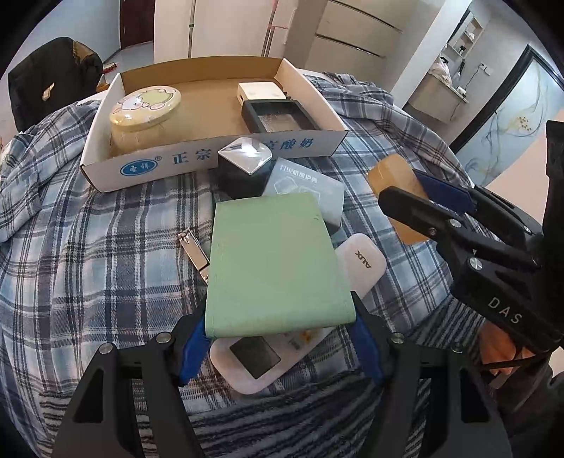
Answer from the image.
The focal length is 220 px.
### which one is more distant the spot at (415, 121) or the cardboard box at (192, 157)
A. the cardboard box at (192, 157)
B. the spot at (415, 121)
B

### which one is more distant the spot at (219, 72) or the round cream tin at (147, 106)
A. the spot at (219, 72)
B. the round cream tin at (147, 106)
A

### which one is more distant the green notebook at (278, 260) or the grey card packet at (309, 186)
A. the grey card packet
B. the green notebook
A

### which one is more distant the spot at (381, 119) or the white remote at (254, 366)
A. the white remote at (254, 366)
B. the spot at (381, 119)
B

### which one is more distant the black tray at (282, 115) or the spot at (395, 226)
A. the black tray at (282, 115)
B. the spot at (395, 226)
A

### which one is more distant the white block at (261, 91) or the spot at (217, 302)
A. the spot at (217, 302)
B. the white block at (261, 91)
B

